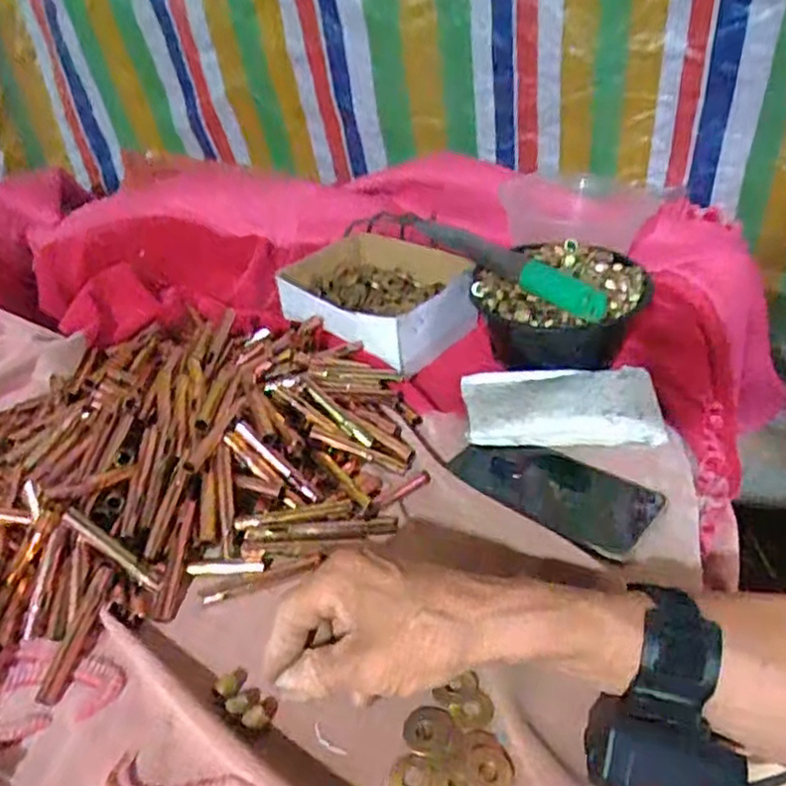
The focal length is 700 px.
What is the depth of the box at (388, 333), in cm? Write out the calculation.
Edge pixels: (303, 257), (466, 335)
Real span ≈ 18.7 cm
Span in the image = sqrt((466 - 303)^2 + (335 - 257)^2) = 181 px
Depth = focal length * real span / span in the image = 700 * 18.7 / 181 = 72.3 cm
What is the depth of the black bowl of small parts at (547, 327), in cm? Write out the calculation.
Edge pixels: (471, 297), (651, 297)
Real span ≈ 17.2 cm
Span in the image = 651 - 471 = 180 px
Depth = focal length * real span / span in the image = 700 * 17.2 / 180 = 66.9 cm
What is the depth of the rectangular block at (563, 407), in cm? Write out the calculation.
Edge pixels: (465, 410), (660, 407)
Real span ≈ 16.7 cm
Span in the image = sqrt((660 - 465)^2 + (410 - 407)^2) = 195 px
Depth = focal length * real span / span in the image = 700 * 16.7 / 195 = 59.9 cm
